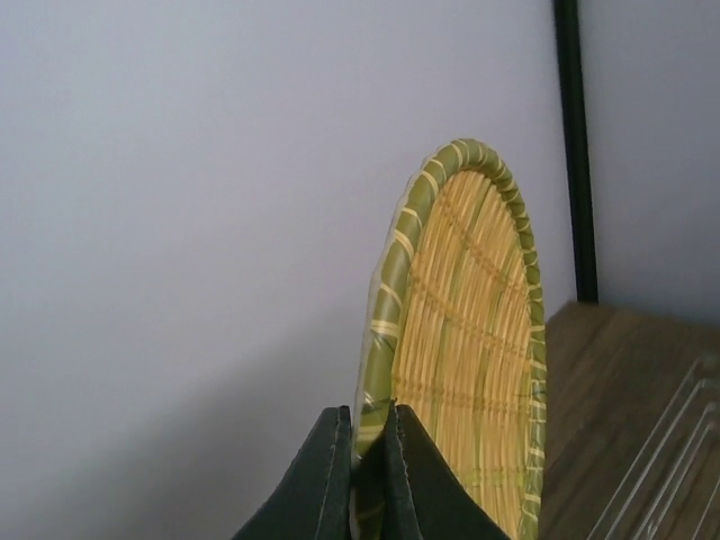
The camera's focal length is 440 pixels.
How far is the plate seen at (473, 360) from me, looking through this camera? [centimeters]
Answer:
about 15.8 cm
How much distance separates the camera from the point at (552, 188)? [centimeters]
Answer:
about 77.7 cm
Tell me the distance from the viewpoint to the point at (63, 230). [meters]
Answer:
about 0.331 m
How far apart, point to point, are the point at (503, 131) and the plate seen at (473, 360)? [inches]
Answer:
about 23.0 in
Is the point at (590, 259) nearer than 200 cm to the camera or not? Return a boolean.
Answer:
true
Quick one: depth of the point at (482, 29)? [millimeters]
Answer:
about 599 mm
